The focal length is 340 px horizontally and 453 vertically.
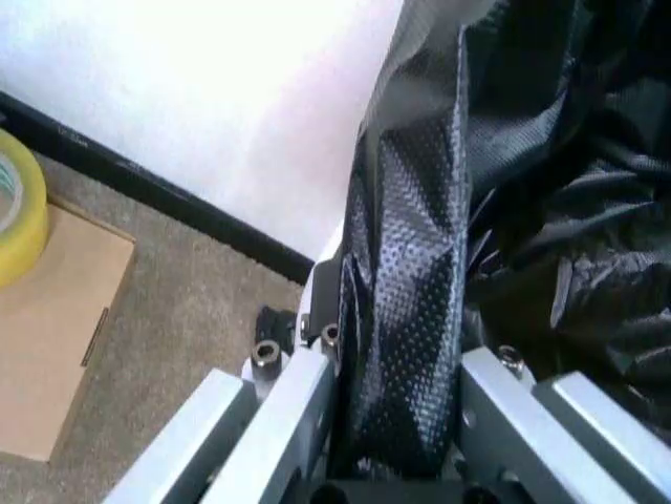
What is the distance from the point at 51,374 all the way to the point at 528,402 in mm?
390

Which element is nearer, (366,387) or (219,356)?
(366,387)

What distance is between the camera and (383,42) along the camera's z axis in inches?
12.38

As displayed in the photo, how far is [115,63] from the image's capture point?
13.53 inches

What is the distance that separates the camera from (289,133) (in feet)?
1.26

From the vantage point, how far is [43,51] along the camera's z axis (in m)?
0.34

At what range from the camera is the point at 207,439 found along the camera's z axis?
0.221 feet

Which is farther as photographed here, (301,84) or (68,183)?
(68,183)

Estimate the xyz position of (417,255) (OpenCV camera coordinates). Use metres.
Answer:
(0.019, 0.000, 0.078)

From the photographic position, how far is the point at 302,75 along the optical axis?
33.8 cm

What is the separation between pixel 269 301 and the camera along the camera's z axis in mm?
533

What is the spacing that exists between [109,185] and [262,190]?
0.21m

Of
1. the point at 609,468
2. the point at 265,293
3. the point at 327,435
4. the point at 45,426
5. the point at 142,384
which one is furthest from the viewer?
the point at 265,293

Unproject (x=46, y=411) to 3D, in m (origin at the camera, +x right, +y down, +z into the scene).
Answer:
(-0.258, 0.105, 0.299)

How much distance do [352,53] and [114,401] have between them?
0.38 meters

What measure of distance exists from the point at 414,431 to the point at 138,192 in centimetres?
48.6

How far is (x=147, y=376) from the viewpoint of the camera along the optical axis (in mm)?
406

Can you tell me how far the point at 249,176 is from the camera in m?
0.43

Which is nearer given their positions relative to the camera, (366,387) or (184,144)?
(366,387)

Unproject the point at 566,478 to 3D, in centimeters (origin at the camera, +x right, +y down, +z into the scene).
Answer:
(3.9, 2.8, 5.6)

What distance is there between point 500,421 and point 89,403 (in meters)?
0.43

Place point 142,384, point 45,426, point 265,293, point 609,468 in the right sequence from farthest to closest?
1. point 265,293
2. point 142,384
3. point 45,426
4. point 609,468

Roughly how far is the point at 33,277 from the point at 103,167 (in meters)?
0.15
